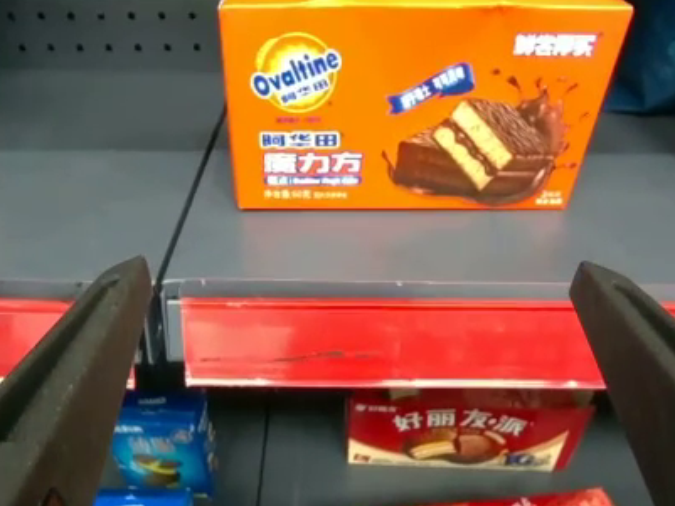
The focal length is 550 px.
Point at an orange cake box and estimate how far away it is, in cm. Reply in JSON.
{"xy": [416, 98], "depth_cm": 24.5}
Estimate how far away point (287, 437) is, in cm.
61.6
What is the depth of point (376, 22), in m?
0.223
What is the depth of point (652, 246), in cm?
26.1
